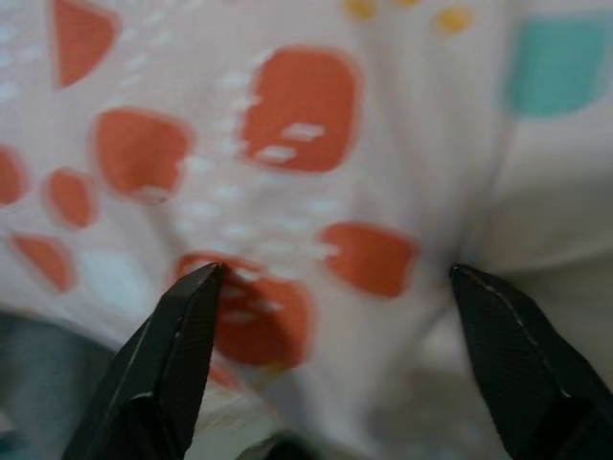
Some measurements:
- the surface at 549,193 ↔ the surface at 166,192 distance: 10 cm
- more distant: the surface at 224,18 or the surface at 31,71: the surface at 31,71
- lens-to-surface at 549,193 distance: 9 cm
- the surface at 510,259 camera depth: 10 cm
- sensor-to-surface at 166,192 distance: 11 cm
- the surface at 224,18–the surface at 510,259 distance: 9 cm
